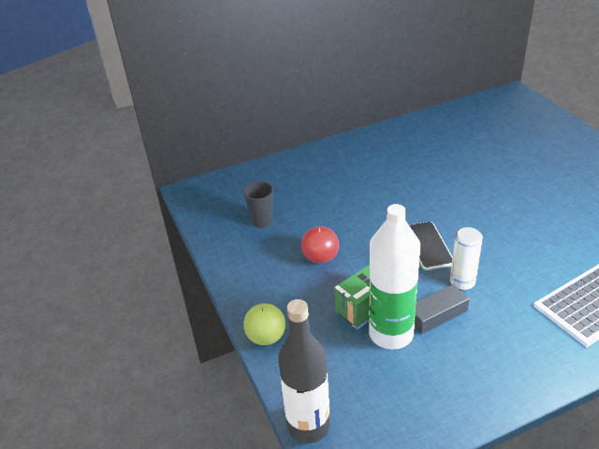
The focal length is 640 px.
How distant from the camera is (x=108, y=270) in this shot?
8.436ft

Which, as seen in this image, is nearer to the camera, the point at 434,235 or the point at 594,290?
the point at 594,290

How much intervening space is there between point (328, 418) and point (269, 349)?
21.8 centimetres

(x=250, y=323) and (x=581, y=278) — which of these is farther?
(x=581, y=278)

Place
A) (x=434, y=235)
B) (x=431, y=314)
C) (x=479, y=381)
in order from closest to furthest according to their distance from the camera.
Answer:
1. (x=479, y=381)
2. (x=431, y=314)
3. (x=434, y=235)

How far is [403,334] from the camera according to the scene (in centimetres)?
122.4

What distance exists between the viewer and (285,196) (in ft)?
5.392

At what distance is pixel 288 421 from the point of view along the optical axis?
1.089m

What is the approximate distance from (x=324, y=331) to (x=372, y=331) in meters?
0.103

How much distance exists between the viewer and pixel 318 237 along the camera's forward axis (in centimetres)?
140.1

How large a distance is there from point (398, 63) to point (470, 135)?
287 mm

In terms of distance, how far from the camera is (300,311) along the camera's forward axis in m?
0.932

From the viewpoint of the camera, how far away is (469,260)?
1.296 metres

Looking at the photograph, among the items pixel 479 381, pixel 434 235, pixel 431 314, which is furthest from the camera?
pixel 434 235

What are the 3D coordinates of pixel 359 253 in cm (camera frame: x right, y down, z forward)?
(13.8, 6.5, 146.3)

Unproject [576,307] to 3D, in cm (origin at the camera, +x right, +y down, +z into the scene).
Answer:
(55.0, 16.5, 127.6)

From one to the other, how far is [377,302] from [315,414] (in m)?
0.242

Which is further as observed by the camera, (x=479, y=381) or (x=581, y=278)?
(x=581, y=278)

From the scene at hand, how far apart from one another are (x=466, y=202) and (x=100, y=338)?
1412 mm

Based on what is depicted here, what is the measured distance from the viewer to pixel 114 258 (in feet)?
8.614

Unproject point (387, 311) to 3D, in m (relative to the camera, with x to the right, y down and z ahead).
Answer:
(0.163, 0.161, 1.181)

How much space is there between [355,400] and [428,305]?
0.249 metres

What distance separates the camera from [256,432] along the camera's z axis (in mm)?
1965
